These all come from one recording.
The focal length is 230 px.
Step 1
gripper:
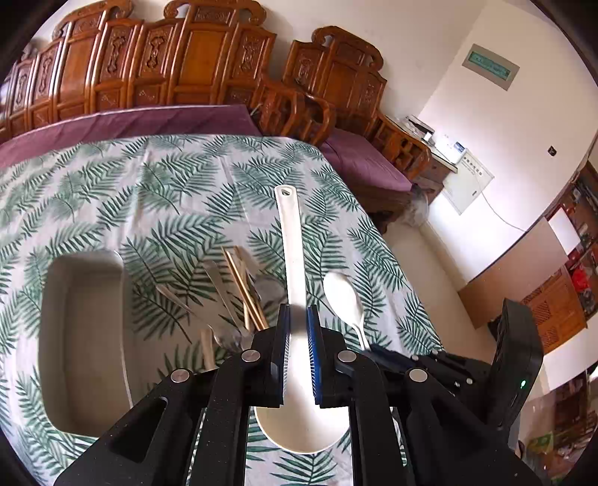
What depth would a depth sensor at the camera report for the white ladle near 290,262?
Looks like 4.9 inches.
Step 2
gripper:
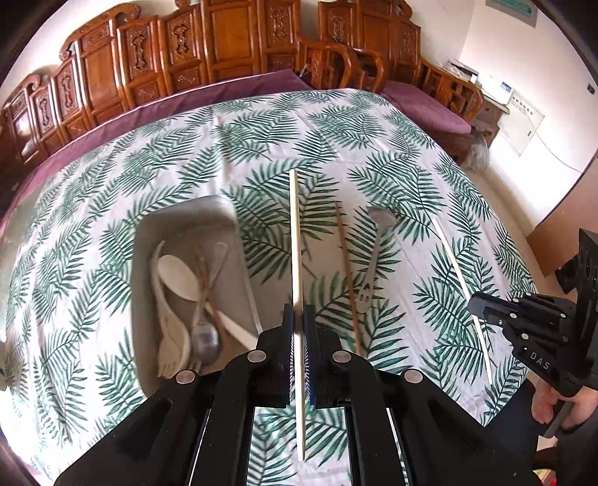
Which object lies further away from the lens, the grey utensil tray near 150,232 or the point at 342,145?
The point at 342,145 is the farther one.
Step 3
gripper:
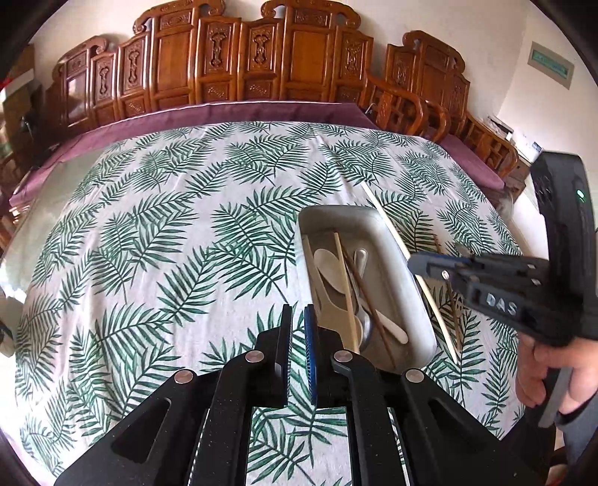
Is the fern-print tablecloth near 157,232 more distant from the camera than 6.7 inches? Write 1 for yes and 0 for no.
1
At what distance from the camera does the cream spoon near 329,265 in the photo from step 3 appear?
Roughly 10.6 inches.
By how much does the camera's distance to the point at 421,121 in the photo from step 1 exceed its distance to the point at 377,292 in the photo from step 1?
It's 39.8 inches deeper.
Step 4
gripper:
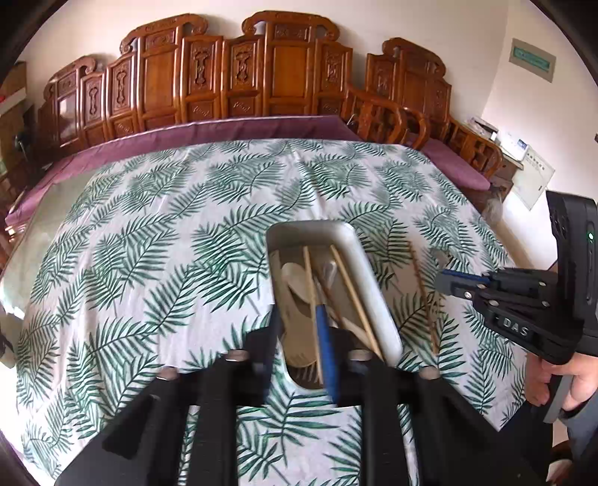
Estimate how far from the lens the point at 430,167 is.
The camera is 24.9 inches from the point at 430,167.
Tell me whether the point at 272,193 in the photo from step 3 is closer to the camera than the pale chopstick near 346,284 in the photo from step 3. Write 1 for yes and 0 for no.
0
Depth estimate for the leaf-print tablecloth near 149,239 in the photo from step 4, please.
12.7 inches or so.
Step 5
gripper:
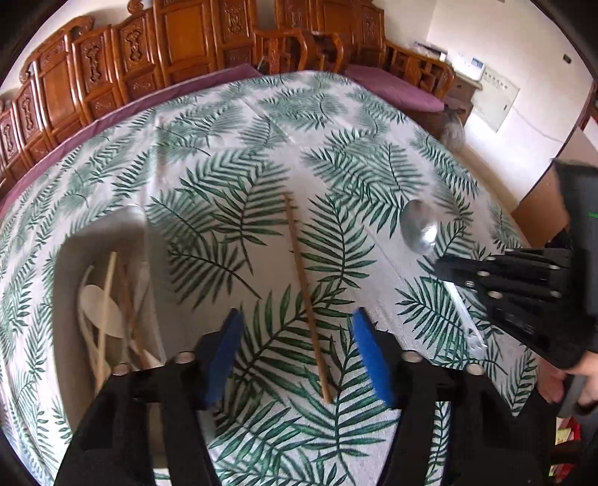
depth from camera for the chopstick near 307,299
That's 7.5 inches.
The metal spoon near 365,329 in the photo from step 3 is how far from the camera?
The camera is 9.5 inches from the metal spoon near 365,329 in the photo from step 3.
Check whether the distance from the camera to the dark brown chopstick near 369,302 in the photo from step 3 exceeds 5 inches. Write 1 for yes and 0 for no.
1
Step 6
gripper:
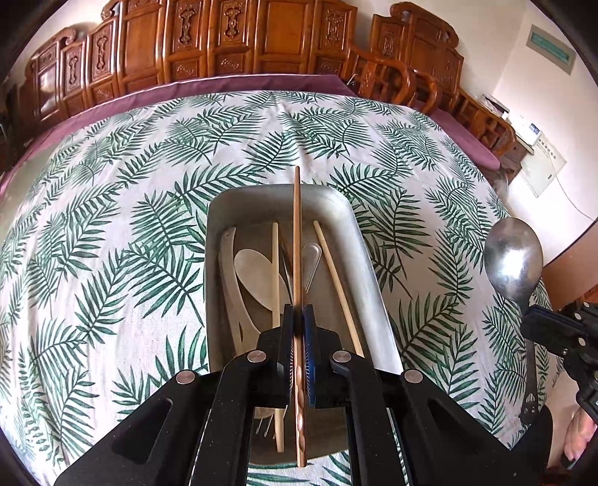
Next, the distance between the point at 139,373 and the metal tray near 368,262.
Around 8.5 inches, point to point.
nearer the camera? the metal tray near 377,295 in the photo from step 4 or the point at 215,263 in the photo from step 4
It looks like the metal tray near 377,295 in the photo from step 4 is nearer.
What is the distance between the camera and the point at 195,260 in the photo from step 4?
The depth is 12.2 inches.
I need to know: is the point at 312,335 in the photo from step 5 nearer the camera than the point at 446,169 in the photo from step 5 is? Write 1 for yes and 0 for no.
1
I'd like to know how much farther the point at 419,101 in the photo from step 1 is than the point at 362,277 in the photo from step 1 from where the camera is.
Just about 38.1 inches.
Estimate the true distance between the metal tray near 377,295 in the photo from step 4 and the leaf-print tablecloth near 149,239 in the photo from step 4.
About 13.8 inches, straight-line.
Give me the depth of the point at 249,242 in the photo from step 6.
Close to 8.6 inches.
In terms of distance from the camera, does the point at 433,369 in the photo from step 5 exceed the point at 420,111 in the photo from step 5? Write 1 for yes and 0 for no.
0
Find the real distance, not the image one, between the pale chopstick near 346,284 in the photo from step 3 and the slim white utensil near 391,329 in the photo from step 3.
roughly 3.0 inches
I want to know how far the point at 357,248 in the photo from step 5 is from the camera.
Its depth is about 8.6 inches.
